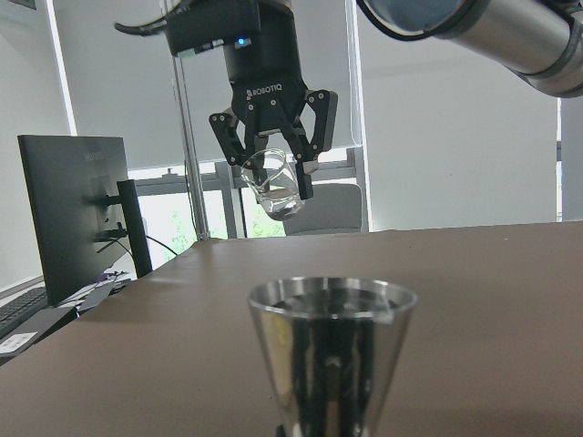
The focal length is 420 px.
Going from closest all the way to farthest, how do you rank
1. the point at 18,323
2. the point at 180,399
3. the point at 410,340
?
the point at 180,399
the point at 410,340
the point at 18,323

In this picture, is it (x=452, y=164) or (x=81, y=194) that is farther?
(x=452, y=164)

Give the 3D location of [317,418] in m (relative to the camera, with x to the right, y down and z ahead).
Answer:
(0.009, 0.072, 0.154)

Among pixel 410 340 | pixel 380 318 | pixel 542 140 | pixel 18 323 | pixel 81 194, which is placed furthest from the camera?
pixel 542 140

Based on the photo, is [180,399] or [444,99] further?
[444,99]

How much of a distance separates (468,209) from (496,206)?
0.134 meters

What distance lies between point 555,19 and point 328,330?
1.353 feet

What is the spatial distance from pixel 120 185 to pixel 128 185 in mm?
18

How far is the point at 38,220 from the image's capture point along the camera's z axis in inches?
29.42

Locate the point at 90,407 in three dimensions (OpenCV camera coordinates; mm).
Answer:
(-242, 224, 507)

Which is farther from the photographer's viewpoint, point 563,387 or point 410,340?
point 410,340

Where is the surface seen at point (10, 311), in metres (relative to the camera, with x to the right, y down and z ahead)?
(-0.723, 0.234, 1.083)

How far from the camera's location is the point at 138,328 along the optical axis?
2.384 ft

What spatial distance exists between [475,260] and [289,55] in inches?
25.56

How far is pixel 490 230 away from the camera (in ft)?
3.611

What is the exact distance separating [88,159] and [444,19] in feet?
2.764

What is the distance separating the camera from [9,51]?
2.162m

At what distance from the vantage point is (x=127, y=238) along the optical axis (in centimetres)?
113.3

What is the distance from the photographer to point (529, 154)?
2.108 metres

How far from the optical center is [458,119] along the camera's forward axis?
2.127 meters

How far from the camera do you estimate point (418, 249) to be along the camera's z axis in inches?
39.47

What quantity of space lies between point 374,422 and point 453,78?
7.243 feet

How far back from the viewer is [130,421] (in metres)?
0.471
